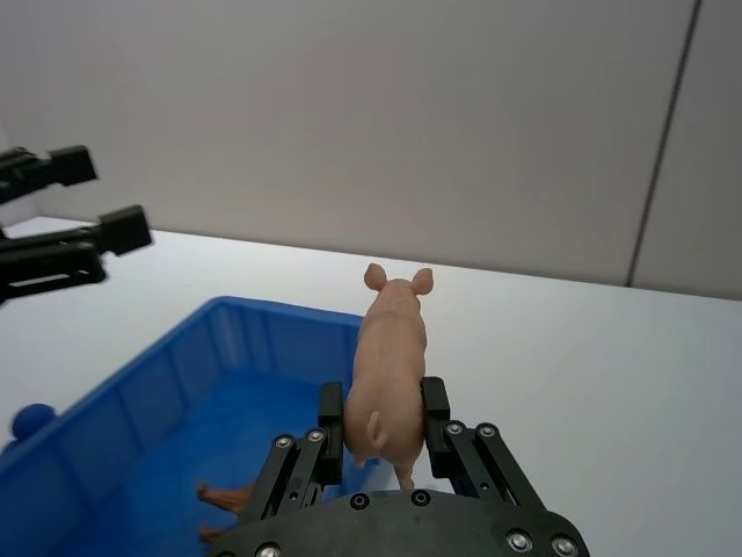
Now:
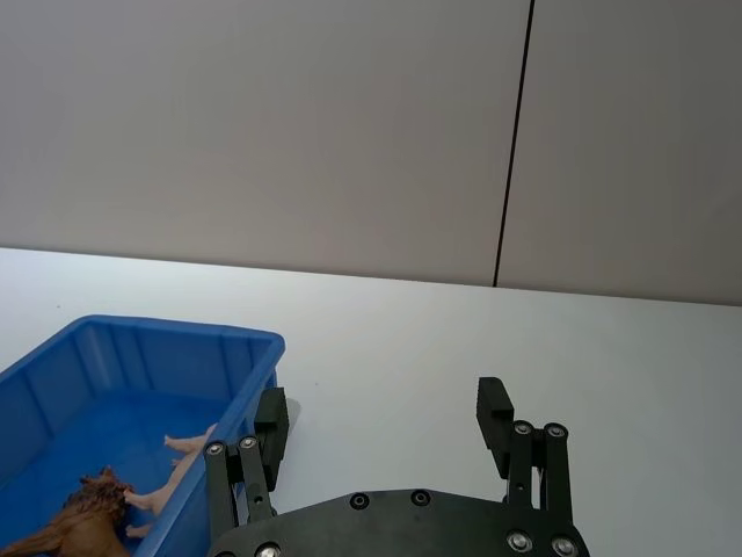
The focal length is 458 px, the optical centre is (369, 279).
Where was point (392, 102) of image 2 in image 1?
[526, 83]
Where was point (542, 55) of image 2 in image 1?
[718, 17]
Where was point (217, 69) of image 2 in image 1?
[342, 54]
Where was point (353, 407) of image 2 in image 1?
[475, 409]
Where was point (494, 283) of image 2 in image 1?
[628, 283]
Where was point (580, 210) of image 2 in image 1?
out of view
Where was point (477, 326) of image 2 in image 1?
[611, 330]
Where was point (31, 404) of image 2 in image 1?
[172, 377]
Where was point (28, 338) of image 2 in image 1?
[164, 313]
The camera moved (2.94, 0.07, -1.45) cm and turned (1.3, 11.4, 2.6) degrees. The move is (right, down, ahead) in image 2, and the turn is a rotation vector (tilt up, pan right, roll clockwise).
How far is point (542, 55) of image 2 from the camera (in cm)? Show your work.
Same point in image 1: (718, 17)
Lens distortion: small
With the camera's turn undone = (718, 17) rotated by (-1.3, -11.4, -2.6) degrees = (579, 47)
Disparity in x = 579 - 542 = 37 px
Pixels from centre = 579 - 369 = 210 px
Depth = (focal length * move right - pixels from centre * move ahead) / disparity = (458 * 2.94 - 210 * (-1.45)) / 37 = (1346.52 - (-304.5)) / 37 = 1651.02 / 37 = 44.6 cm
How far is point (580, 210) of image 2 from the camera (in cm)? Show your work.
Same point in image 1: out of view, so can't triangulate
Depth by eye: about 51.6 cm
